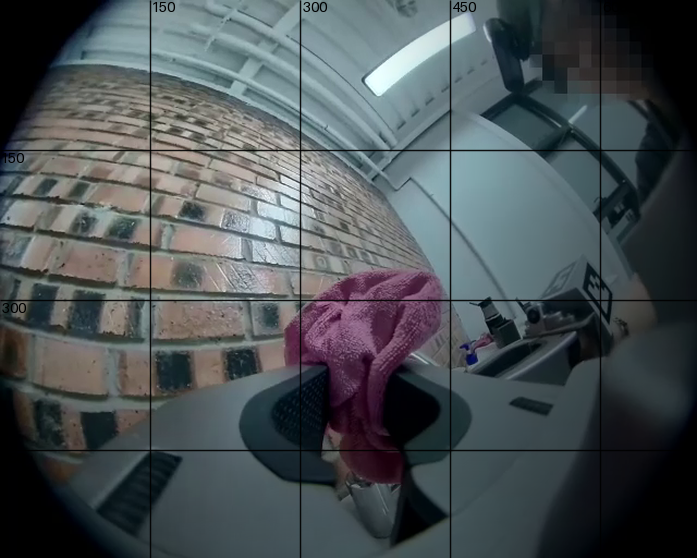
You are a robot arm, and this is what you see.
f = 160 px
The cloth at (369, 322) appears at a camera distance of 8.5 cm.
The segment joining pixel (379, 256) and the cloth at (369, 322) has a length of 57.0 cm.
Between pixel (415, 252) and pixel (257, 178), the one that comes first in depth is pixel (257, 178).
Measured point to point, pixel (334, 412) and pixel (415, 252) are 126.1 cm apart.
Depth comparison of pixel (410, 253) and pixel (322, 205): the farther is pixel (410, 253).
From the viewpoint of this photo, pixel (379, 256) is 63.5 cm away.
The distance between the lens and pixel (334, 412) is 7.9 cm.
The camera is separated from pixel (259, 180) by 36.3 cm.
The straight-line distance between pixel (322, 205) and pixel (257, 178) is 22.7 cm.
